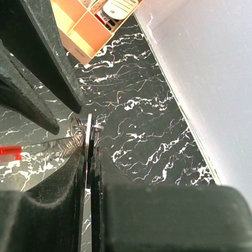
I want to know how far point (159,181) is from the camera. (in inches) Leave out the unit.
25.9

please estimate depth for point (192,100)
(in inches) Leave out the unit.
30.3

Point (227,72) further away than point (25,154)?
Yes

Is point (155,165) nearer the camera than point (240,216) is?
No

Let me know the depth of point (84,46). (in inches) Leave out the unit.
24.3

